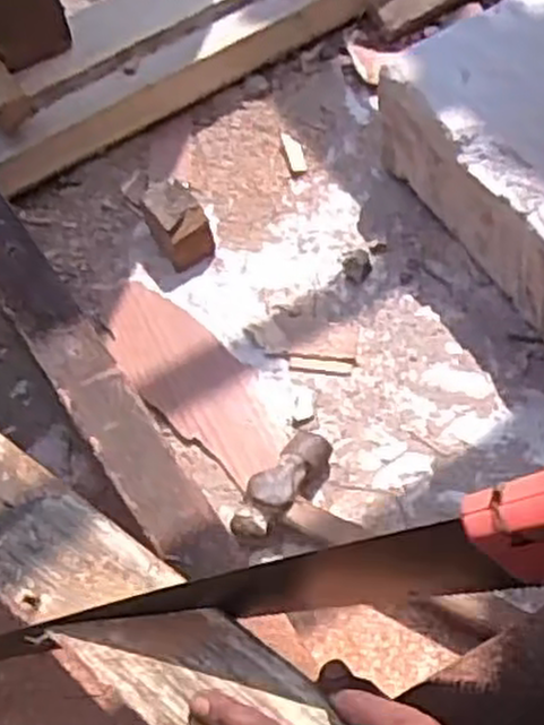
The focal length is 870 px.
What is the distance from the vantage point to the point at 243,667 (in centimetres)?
40.8

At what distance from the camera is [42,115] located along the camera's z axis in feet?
2.652

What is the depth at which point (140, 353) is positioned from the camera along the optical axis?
2.362ft

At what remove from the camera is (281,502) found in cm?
61.2

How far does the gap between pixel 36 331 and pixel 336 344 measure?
233mm

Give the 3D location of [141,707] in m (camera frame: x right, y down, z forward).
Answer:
(-0.065, 0.170, 0.407)

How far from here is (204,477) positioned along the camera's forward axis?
657mm

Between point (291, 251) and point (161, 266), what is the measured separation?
0.366 ft

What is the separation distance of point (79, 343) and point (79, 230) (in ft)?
0.713

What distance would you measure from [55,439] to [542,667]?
1.371 ft

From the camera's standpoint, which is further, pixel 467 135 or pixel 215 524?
pixel 467 135

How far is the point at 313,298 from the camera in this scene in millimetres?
743

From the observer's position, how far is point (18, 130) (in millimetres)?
803

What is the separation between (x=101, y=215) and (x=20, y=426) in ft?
0.706

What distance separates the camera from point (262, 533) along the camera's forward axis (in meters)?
0.607

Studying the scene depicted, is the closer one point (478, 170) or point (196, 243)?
point (478, 170)

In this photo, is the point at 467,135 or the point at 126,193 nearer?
the point at 467,135

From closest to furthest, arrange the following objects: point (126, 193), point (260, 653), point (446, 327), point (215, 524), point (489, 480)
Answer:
point (260, 653), point (215, 524), point (489, 480), point (446, 327), point (126, 193)

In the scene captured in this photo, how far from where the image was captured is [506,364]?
68.8 centimetres

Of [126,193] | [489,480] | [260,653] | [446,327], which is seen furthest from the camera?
[126,193]

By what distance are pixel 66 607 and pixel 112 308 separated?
0.360 metres

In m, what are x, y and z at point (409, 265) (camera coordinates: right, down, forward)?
(0.116, -0.077, 0.750)

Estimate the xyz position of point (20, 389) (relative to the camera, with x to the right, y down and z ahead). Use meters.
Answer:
(-0.205, 0.025, 0.724)
